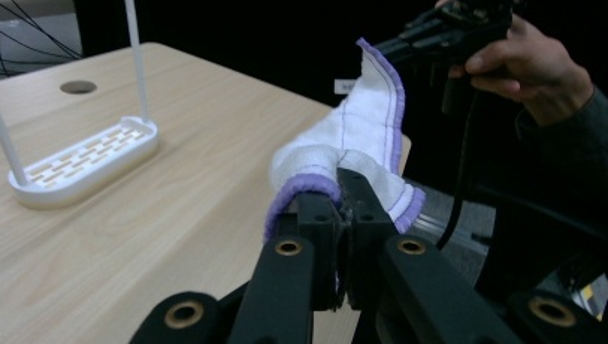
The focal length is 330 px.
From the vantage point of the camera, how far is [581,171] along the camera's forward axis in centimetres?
37.0

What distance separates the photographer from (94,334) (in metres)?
0.24

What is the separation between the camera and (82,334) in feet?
0.79

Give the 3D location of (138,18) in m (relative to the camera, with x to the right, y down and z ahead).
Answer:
(-0.707, -0.654, 1.373)

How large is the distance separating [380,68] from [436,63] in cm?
7.1

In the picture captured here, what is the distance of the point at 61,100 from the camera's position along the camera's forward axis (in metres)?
0.47

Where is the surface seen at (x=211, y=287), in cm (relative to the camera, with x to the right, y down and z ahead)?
(-8.4, 10.5, 29.3)

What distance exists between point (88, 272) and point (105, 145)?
0.580 ft

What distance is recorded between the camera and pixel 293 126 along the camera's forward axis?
0.55 metres

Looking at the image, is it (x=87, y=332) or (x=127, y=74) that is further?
(x=127, y=74)

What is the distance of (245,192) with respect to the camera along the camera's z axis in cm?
40.0

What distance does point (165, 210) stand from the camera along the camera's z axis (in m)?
0.35

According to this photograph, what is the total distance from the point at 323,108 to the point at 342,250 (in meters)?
0.56

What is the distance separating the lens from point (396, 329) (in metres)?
0.07

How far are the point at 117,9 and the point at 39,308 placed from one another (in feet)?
4.69

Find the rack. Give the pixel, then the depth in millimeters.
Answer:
(76,153), 375 millimeters

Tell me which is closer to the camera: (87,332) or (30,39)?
(87,332)

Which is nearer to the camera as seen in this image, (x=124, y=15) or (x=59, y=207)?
(x=59, y=207)
